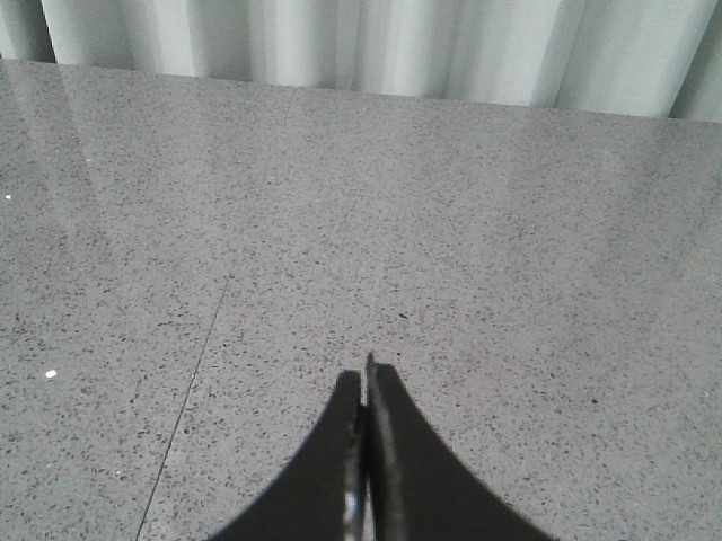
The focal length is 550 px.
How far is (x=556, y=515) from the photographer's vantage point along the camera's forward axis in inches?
10.92

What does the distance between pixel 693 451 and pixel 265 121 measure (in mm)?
460

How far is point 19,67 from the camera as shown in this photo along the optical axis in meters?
0.63

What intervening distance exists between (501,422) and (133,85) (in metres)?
0.53

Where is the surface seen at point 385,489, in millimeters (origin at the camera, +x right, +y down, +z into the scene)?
(4, 32, 77)

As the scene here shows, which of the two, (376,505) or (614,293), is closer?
(376,505)

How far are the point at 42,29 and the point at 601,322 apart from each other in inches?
26.29

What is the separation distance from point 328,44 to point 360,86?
62mm

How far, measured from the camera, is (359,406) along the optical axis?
95mm

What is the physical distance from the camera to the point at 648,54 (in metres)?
0.61

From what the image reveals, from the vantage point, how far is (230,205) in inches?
18.02

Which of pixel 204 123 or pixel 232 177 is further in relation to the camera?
pixel 204 123

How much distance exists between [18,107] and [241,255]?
1.079 ft

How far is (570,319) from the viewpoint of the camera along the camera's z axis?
384mm

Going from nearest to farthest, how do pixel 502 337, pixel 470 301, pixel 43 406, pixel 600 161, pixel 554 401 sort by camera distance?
1. pixel 43 406
2. pixel 554 401
3. pixel 502 337
4. pixel 470 301
5. pixel 600 161

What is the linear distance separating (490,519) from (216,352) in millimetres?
295

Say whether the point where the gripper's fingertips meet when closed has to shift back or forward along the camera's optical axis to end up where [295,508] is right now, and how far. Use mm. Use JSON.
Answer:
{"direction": "back", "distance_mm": 49}

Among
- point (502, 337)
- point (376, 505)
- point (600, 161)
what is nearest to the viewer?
point (376, 505)

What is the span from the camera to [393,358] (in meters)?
0.34

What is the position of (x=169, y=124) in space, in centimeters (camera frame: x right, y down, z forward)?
(-18.7, -13.2, 55.5)

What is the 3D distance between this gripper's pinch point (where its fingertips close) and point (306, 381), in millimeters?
217

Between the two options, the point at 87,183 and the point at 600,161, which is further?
the point at 600,161

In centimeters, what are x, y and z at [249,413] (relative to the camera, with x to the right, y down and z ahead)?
(-6.0, 8.6, 30.9)

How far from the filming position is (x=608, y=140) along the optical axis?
600 millimetres

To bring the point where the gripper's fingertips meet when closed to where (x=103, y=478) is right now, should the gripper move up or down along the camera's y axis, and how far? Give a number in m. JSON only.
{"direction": "down", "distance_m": 0.076}

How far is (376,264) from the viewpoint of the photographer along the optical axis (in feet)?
1.36

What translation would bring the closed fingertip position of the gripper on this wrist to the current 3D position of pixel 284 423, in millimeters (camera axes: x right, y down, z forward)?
(-43, 59, 189)
